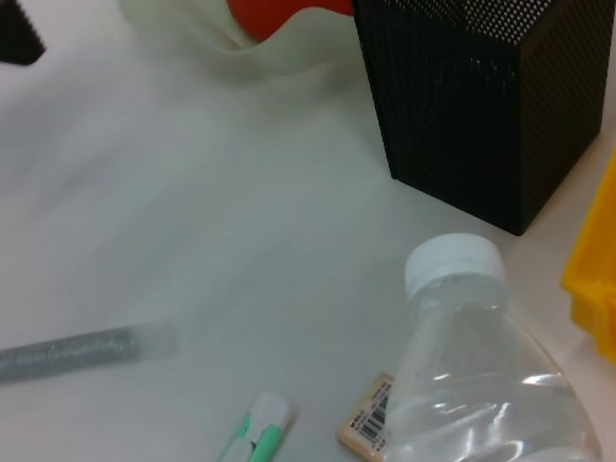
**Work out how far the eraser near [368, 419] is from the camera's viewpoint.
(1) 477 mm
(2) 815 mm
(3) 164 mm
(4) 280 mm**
4

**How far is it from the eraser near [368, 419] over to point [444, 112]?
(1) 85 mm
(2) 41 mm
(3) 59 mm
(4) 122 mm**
4

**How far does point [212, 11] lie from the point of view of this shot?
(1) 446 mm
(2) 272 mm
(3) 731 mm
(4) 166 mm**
1

